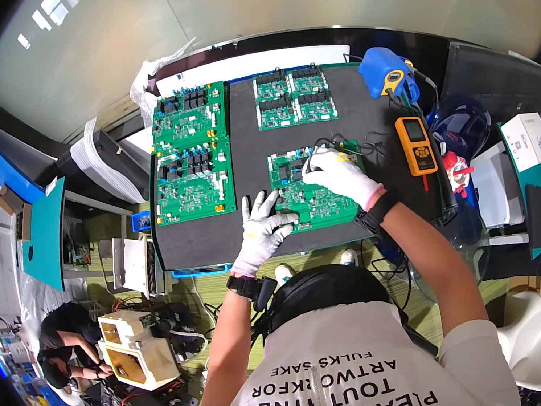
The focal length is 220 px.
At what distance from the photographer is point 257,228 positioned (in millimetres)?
395

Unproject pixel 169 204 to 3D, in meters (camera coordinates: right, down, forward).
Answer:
(-0.241, 0.003, 0.490)

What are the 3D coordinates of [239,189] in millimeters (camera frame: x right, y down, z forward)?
(-66, -28, 477)

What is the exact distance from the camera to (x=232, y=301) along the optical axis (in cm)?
35.2

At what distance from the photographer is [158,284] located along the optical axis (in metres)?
1.01

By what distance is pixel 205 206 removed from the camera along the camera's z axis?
1.555 ft

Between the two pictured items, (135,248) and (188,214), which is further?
(135,248)

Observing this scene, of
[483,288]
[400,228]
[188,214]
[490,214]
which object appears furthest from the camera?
[483,288]

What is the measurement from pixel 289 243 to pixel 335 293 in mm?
137

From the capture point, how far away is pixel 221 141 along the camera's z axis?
503 mm

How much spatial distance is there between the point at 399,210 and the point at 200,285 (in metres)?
1.35

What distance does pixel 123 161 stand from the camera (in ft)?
3.81

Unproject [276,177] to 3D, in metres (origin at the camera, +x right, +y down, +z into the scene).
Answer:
(0.013, -0.052, 0.461)

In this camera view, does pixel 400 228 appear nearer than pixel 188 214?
Yes

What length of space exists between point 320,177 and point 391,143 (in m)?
0.23

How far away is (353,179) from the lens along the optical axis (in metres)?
0.32

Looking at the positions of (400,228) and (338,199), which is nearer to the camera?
(400,228)

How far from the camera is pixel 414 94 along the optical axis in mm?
502

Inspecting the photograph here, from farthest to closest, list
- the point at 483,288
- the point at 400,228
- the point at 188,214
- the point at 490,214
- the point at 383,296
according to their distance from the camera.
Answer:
the point at 483,288 > the point at 490,214 > the point at 188,214 > the point at 383,296 > the point at 400,228

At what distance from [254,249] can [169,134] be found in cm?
35.4

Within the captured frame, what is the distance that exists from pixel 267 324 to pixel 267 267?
894mm

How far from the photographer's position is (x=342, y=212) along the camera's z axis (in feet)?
1.42

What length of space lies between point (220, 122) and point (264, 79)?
168mm
